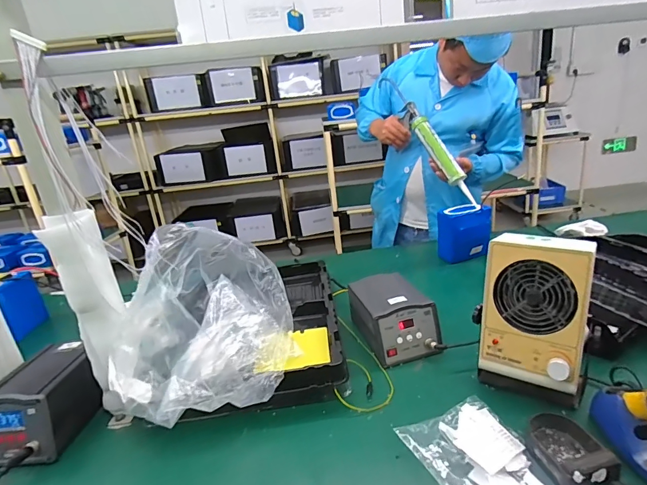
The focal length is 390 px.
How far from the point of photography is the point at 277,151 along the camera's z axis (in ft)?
8.845

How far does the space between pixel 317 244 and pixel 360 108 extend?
5.189ft

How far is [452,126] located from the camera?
1190mm

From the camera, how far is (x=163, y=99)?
2.531 m

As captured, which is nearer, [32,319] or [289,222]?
[32,319]

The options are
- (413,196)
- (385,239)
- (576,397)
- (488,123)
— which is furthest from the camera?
(385,239)

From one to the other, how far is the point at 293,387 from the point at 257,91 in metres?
2.334

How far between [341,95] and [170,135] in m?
1.184

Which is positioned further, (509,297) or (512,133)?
(512,133)

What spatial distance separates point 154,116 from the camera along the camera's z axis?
2602 mm

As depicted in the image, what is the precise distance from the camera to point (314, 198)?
2822 mm

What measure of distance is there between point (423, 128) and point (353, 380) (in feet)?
2.472

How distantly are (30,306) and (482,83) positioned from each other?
1381 mm

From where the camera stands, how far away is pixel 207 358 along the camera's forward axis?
26.55 inches

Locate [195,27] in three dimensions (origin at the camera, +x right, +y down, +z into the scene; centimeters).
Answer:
(-16.5, -27.8, 51.6)

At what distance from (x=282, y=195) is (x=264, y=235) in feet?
1.020

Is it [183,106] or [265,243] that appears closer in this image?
[183,106]

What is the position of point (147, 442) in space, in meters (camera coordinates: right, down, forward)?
(-0.275, 0.313, 0.627)

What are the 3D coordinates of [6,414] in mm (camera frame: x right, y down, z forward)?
(-479, 260, 614)

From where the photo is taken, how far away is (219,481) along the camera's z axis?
1.801 feet

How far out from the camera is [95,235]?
24.78 inches

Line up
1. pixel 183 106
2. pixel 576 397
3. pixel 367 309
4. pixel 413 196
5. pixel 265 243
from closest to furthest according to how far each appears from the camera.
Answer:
pixel 576 397
pixel 367 309
pixel 413 196
pixel 183 106
pixel 265 243

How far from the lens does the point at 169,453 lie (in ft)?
1.984
